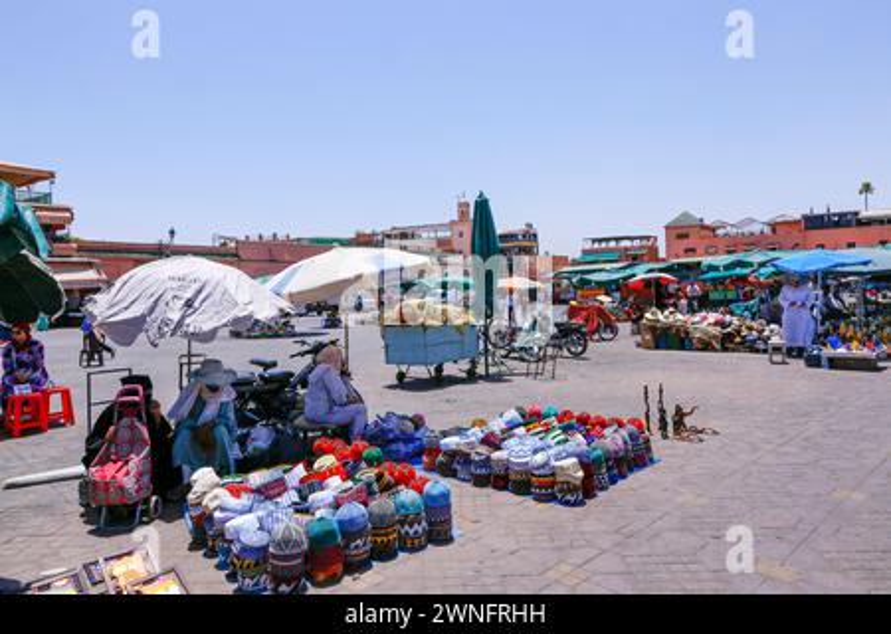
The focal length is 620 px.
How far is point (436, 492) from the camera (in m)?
4.461
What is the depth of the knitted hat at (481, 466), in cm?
573.4
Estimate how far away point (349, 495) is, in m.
4.625
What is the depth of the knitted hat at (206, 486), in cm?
467.0
